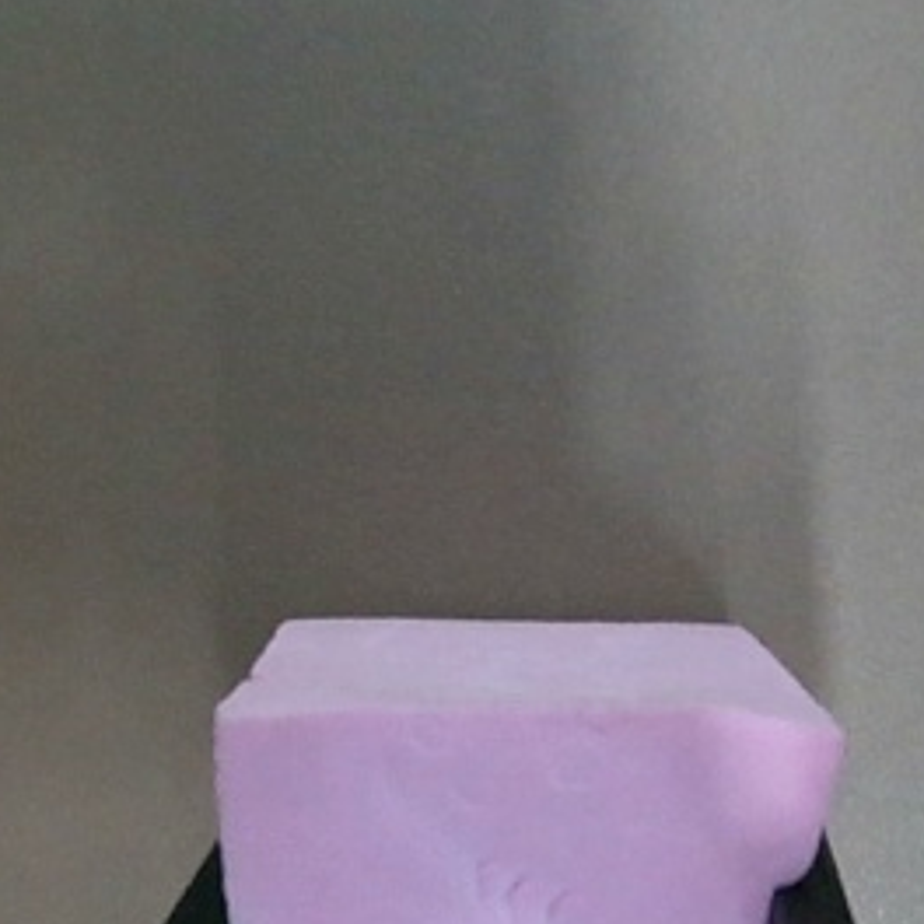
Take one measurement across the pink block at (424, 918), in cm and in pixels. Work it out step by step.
True size: about 5.2 cm
Edge pixels: (232, 918), (764, 918)
Apparent size = 764 - 232 = 532 px
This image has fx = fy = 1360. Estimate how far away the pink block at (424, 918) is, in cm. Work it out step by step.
Distance from the camera = focal length * true size / apparent size = 1360 * 5.2 / 532 = 13.3 cm
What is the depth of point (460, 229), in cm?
20.5
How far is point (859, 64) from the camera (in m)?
0.210
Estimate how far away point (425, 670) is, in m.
0.147
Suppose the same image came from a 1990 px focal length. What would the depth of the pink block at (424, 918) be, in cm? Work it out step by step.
Distance from the camera = focal length * true size / apparent size = 1990 * 5.2 / 532 = 19.5 cm
